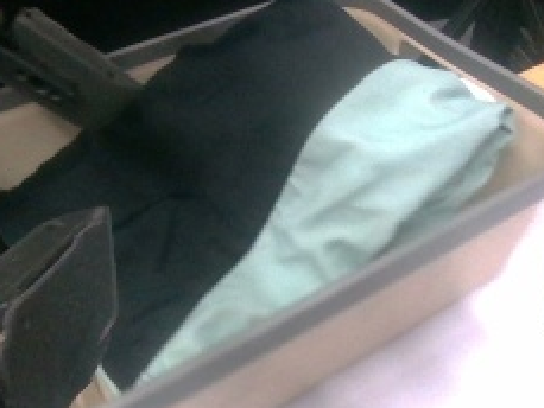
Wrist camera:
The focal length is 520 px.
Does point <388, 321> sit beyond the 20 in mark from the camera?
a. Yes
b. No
b
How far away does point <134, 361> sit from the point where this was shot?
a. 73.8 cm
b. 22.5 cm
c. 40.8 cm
b
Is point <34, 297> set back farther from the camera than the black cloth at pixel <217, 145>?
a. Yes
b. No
b
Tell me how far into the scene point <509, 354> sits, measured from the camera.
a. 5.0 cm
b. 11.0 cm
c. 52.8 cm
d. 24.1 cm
d
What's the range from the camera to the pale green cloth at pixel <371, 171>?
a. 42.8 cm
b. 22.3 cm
b
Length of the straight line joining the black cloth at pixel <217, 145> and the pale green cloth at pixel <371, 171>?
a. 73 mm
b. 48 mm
a
